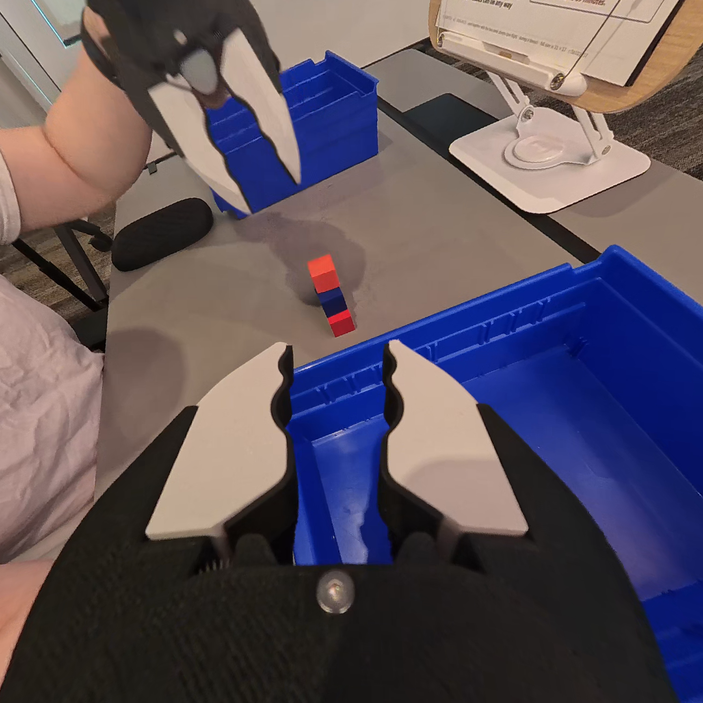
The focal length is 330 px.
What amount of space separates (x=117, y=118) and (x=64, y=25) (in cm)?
278.1

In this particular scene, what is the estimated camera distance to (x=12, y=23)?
1.885 metres

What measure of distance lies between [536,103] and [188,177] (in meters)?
2.220

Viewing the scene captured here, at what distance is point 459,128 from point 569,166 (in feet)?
0.660

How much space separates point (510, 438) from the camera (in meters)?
0.083

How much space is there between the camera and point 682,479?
0.788ft

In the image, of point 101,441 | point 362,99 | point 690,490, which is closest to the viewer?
point 690,490

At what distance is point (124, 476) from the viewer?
70 millimetres

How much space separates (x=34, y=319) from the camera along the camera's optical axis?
364 mm

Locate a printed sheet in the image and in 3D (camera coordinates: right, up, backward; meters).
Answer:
(563, 11), at (0.186, 0.299, -0.306)

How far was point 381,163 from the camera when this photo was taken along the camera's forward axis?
0.559 meters

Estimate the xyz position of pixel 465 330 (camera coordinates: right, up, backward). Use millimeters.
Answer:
(88, 15, -258)

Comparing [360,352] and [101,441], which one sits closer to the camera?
[360,352]

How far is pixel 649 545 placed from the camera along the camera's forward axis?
22.4cm

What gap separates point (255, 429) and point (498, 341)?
0.247m

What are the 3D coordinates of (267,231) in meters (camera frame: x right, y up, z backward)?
(-0.136, 0.190, -0.526)

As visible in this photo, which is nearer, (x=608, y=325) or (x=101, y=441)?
(x=608, y=325)

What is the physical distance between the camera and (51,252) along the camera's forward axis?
223.0 centimetres
